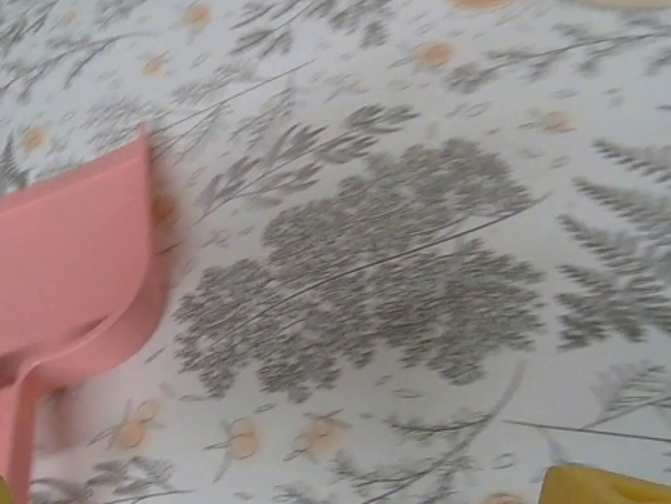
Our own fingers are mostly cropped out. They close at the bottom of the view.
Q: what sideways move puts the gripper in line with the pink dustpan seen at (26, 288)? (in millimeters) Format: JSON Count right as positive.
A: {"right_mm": -116}
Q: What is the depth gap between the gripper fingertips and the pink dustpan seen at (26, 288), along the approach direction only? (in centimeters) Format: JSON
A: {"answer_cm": 18.9}
